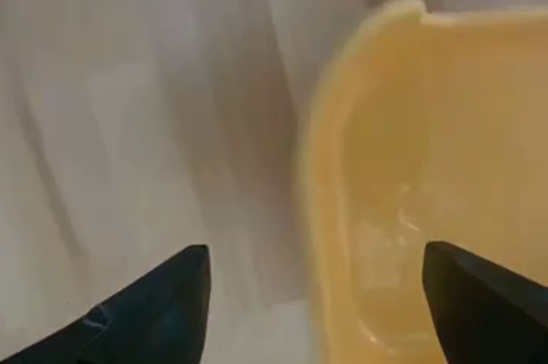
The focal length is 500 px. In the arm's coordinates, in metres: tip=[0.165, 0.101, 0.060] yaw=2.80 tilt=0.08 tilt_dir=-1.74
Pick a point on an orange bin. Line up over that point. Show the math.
Orange bin: at (528, 174)
Going straight down, the gripper lands at: (315, 183)
Offset right in the image: about 0.079 m
Offset up in the image: about 0.003 m
Image right, in the arm's axes = (cos(yaw), sin(yaw)) = (cos(2.80), sin(2.80)) = (-0.942, 0.335)
Image up, in the arm's axes = (-sin(yaw), cos(yaw)) = (-0.335, -0.942)
Move = offset right * image right + offset up * image up = 0.079 * (-0.942, 0.335) + 0.003 * (-0.335, -0.942) = (-0.075, 0.024) m
New position = tip + move = (0.165, 0.101) + (-0.075, 0.024) = (0.090, 0.125) m
Length of the move = sqrt((-0.075)^2 + 0.024^2) = 0.079 m
Already lined up (within 0.02 m)? 0.079 >= 0.02, so no
